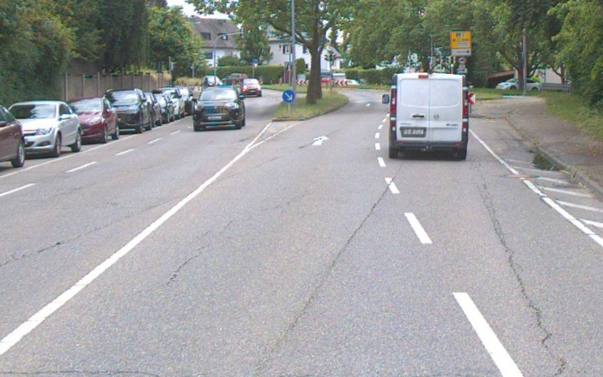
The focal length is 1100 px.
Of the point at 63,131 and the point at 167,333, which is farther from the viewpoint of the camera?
the point at 63,131

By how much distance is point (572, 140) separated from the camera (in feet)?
99.6

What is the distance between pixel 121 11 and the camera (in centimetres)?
5491

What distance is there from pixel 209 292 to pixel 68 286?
3.98ft

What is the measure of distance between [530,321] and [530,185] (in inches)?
449

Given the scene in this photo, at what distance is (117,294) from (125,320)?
853mm

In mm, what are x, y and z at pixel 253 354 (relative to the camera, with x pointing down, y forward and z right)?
(960, 6832, -285)

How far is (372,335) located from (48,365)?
2007 millimetres

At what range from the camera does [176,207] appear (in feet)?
49.7

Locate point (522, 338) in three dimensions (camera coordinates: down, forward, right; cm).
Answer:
(93, 706, 143)

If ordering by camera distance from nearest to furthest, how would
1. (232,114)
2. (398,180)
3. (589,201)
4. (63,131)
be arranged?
1. (589,201)
2. (398,180)
3. (63,131)
4. (232,114)

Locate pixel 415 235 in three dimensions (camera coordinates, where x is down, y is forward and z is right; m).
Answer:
(0.50, 12.17, 1.26)

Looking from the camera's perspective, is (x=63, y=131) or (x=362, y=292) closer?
(x=362, y=292)

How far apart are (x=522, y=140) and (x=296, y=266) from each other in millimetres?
24255

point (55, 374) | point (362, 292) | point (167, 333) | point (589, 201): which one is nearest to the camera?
point (55, 374)

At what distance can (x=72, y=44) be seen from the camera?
4035 centimetres

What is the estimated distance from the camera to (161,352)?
681 centimetres

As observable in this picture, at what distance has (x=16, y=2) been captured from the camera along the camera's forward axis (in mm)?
34064

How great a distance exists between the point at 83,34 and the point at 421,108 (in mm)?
23721

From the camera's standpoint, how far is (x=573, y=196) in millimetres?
16836

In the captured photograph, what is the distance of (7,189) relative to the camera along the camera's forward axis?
64.1ft

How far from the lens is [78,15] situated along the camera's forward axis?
1753 inches

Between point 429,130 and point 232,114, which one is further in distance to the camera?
point 232,114
